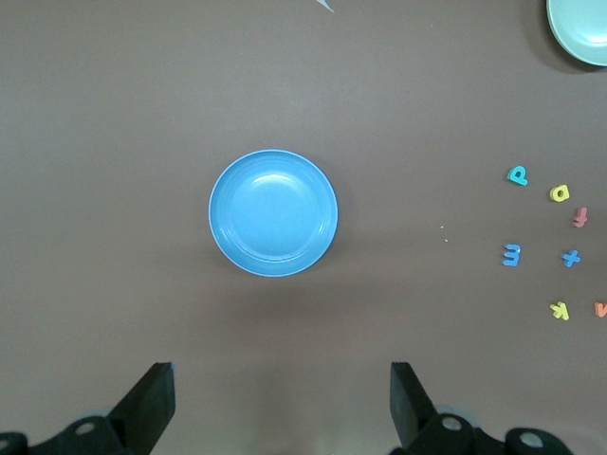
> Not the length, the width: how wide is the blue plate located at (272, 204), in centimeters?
Just about 19.7cm.
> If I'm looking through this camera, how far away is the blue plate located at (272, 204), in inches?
I'd estimate 22.8in.
